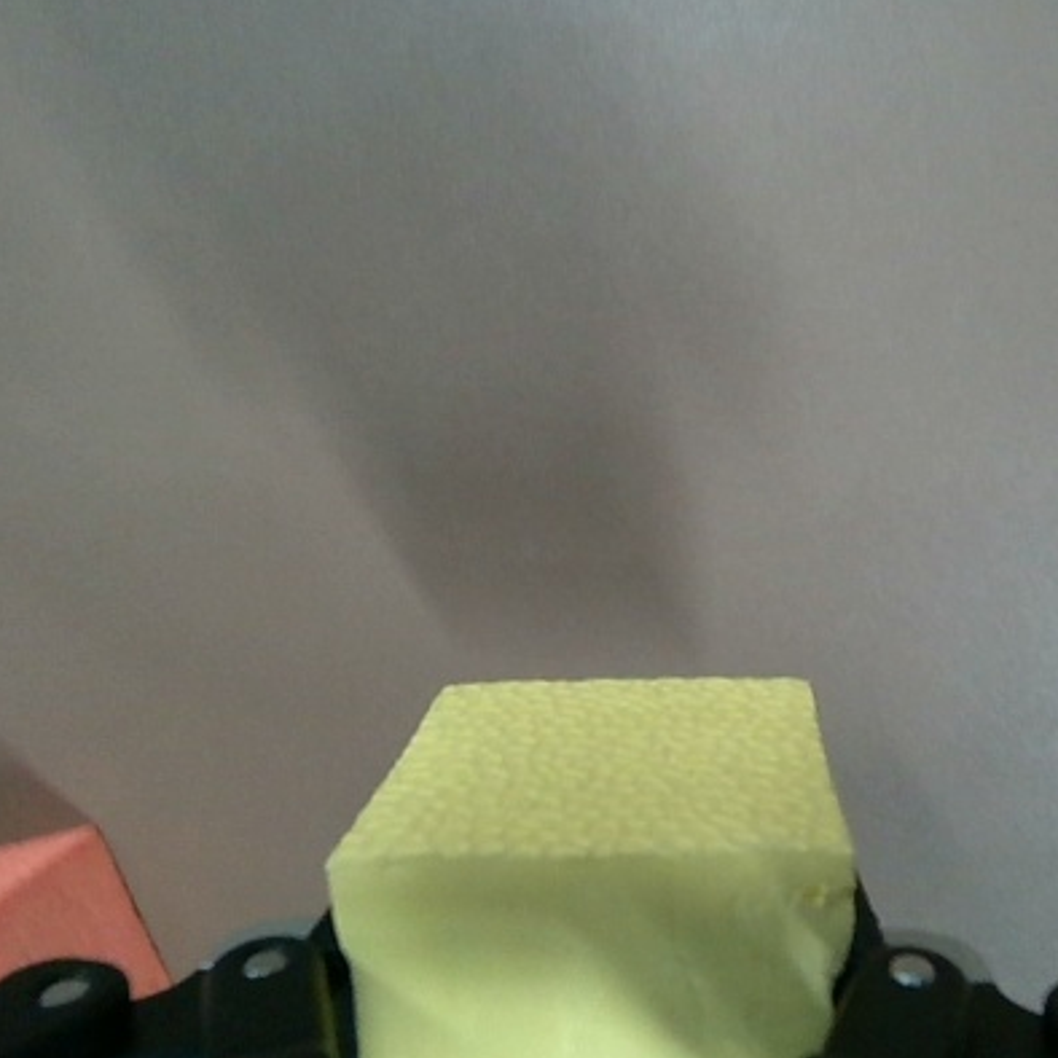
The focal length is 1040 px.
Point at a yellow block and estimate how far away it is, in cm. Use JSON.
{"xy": [594, 876], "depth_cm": 11.5}
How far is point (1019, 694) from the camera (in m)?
0.26
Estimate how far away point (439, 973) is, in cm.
11.7
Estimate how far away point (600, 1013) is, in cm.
11.8
